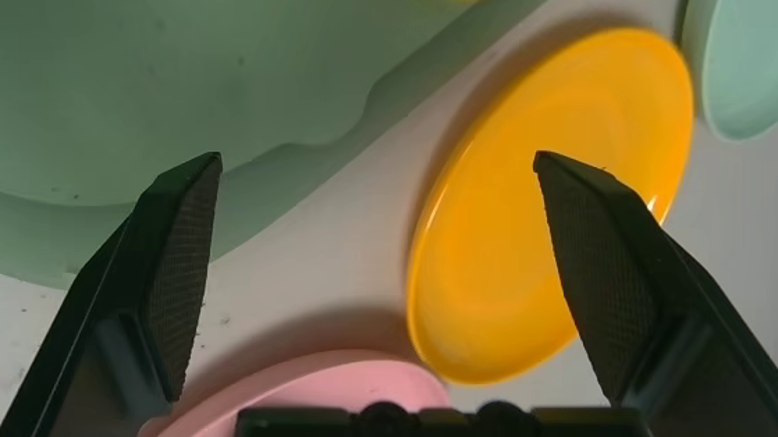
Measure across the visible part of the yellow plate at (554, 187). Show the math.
True size ≈ 18.2 cm
Edge pixels: (426, 362), (664, 40)
Apparent size = √((664 - 426)² + (362 - 40)²) = 400 px
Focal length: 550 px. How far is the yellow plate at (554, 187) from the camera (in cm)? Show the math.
Distance = focal length × true size / apparent size = 550 × 18.2 / 400 = 25.0 cm
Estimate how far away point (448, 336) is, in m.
0.263
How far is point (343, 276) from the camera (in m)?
0.232
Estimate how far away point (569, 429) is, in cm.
6.1
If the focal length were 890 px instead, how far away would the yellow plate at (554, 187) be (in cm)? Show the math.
Distance = focal length × true size / apparent size = 890 × 18.2 / 400 = 40.5 cm
